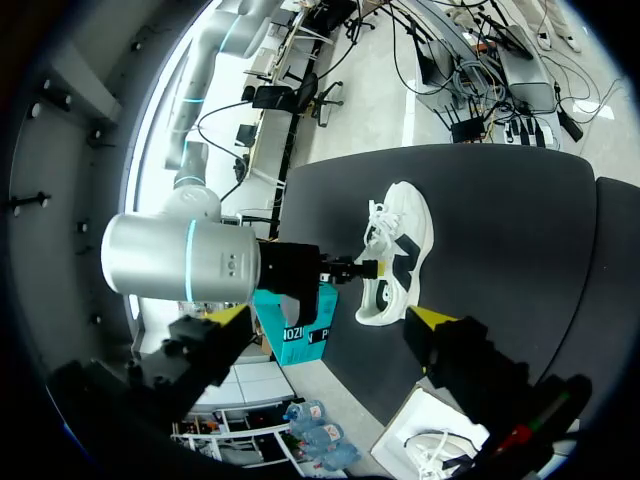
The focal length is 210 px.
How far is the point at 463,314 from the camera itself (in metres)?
0.295

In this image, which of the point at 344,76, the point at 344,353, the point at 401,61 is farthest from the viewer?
the point at 344,76

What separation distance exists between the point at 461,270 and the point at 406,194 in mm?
177

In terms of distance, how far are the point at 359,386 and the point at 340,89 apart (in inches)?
111.16

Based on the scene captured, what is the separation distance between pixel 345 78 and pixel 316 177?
2165 mm

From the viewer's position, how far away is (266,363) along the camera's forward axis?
3.072m

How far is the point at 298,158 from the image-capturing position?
120.36 inches

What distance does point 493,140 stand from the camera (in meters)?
0.687

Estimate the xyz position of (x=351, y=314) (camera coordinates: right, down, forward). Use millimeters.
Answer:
(76, 224, 563)

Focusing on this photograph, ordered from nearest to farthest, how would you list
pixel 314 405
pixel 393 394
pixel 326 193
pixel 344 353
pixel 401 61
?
1. pixel 393 394
2. pixel 344 353
3. pixel 326 193
4. pixel 401 61
5. pixel 314 405

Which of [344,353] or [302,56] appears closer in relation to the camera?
[344,353]

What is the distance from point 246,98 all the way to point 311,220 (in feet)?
7.273

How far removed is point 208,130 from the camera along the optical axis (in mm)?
2539

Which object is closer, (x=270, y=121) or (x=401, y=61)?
(x=401, y=61)

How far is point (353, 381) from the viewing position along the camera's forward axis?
0.512 m

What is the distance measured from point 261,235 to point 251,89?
2.247 metres

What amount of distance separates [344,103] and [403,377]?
2.524 m

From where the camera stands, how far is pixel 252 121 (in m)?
2.822

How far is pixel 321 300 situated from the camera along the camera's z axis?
1.938ft

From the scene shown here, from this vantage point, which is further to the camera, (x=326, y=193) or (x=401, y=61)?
(x=401, y=61)

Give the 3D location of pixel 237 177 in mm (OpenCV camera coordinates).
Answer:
(-1252, -831, 2772)

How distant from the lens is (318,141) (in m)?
2.546

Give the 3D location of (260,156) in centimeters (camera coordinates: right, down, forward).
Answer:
(-103.9, -127.8, 314.4)
